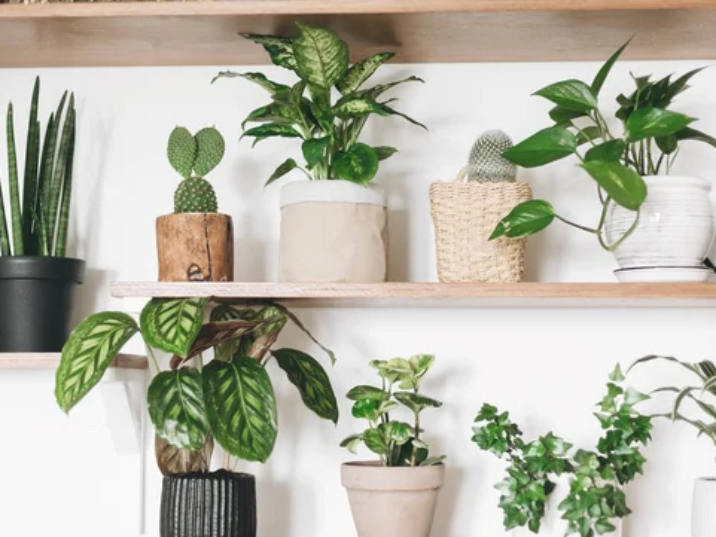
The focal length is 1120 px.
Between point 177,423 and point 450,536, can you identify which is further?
point 450,536

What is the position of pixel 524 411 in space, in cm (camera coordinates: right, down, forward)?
(26, 22, 172)

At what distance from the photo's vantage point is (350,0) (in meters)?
1.53

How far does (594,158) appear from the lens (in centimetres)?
145

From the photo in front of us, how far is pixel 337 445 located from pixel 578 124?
0.63 meters

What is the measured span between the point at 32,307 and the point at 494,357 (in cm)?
69

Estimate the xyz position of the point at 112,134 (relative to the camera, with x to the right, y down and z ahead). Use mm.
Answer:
(-393, -214, 1802)

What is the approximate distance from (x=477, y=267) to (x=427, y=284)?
0.31ft

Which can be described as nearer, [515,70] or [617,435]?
[617,435]

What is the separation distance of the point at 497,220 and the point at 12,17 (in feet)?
2.38

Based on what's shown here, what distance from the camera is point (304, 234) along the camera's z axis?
153 cm

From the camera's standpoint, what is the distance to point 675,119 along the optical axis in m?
1.42

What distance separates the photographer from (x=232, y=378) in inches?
58.0

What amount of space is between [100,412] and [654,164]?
3.11ft

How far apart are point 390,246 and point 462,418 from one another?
0.95ft

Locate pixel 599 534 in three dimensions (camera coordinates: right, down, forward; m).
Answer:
(0.32, 0.35, 1.47)

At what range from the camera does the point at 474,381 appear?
1727 millimetres

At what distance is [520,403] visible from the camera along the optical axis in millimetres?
1719

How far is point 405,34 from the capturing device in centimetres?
163

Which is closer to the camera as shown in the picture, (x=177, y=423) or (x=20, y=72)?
(x=177, y=423)

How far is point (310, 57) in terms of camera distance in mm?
1521
